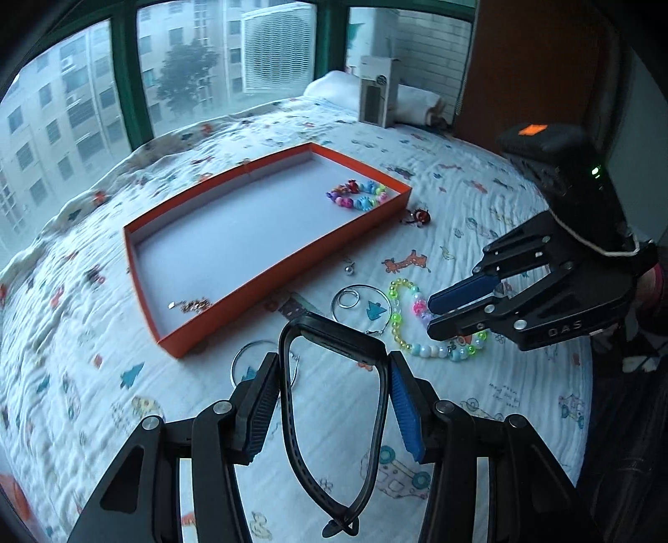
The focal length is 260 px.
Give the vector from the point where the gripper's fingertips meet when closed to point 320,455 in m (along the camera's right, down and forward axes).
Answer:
(-0.009, 0.071, 0.009)

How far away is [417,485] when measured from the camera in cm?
12.5

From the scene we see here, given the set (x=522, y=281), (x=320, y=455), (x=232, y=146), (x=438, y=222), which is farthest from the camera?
(x=232, y=146)

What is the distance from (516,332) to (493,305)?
29mm

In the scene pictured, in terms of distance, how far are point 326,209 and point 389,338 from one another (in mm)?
171

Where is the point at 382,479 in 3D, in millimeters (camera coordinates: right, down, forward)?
(31, 121, 129)

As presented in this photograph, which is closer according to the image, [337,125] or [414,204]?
[414,204]

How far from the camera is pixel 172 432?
0.215 feet

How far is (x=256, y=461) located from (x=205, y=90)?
26.73 inches

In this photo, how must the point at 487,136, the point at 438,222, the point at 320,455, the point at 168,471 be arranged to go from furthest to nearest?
the point at 487,136 > the point at 438,222 > the point at 320,455 > the point at 168,471

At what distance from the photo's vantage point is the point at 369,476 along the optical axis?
0.101 m

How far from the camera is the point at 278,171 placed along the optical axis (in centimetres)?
34.8

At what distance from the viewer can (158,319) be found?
0.187 meters

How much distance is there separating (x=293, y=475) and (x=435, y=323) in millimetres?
140

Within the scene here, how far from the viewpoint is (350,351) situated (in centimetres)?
11.2

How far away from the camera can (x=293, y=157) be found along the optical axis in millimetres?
351

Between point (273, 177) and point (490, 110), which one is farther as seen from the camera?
point (490, 110)

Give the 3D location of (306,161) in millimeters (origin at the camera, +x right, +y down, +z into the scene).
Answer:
(-44, -204, 368)

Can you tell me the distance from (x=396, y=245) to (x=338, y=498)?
231 mm

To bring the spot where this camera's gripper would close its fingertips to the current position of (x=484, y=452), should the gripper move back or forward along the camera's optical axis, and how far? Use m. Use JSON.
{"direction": "back", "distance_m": 0.069}

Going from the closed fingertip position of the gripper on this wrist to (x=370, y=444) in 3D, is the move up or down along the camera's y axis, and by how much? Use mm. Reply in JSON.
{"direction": "down", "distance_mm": 65}

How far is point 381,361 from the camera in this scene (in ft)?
0.365

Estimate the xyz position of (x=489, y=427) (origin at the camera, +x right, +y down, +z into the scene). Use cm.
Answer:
(5.4, 4.8, 6.8)

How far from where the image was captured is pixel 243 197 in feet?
0.993

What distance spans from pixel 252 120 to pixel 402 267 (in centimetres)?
54.3

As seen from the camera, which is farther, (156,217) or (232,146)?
(232,146)

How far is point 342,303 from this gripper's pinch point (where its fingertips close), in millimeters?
86
